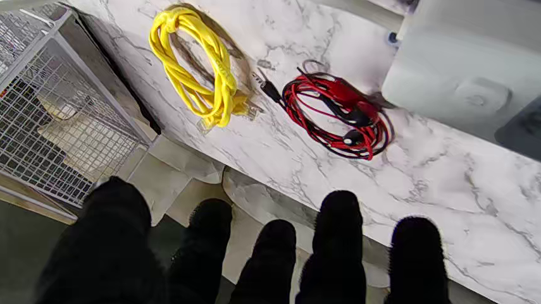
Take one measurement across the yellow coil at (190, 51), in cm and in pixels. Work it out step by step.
Real size ≈ 8.8 cm
Edges: (167, 10), (229, 119)
Apparent size = √((229 − 167)² + (119 − 10)²) = 125 px
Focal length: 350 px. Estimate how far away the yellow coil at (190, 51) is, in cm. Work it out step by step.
Depth = focal length × real size ÷ apparent size = 350 × 8.8 ÷ 125 = 24.6 cm
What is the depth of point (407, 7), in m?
0.137
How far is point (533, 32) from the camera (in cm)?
9.9
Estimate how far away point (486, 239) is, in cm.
27.1
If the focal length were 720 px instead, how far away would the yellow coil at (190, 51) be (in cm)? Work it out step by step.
Depth = focal length × real size ÷ apparent size = 720 × 8.8 ÷ 125 = 50.7 cm
